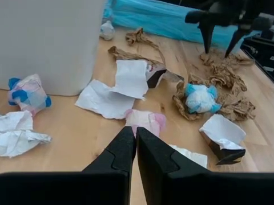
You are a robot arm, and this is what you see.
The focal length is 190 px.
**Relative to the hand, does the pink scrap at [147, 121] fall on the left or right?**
Right, that's it.

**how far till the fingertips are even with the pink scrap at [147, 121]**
It's 117 mm.

